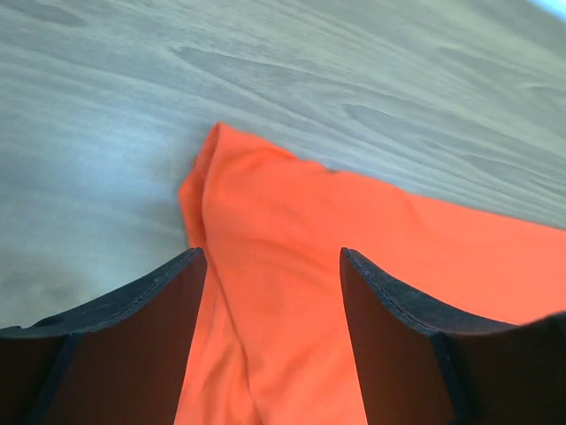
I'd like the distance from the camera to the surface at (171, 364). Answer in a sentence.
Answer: The camera's distance to the surface at (171, 364) comes out to 10.7 cm.
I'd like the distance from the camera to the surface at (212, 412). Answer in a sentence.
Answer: The camera's distance to the surface at (212, 412) comes out to 24.3 cm.
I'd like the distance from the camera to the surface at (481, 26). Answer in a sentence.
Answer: The camera's distance to the surface at (481, 26) comes out to 27.4 cm.
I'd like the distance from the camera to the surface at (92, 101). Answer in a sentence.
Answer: The camera's distance to the surface at (92, 101) comes out to 20.8 cm.
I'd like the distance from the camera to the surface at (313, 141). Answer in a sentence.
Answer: The camera's distance to the surface at (313, 141) comes out to 24.8 cm.
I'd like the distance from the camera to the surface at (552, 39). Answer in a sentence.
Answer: The camera's distance to the surface at (552, 39) comes out to 29.3 cm.
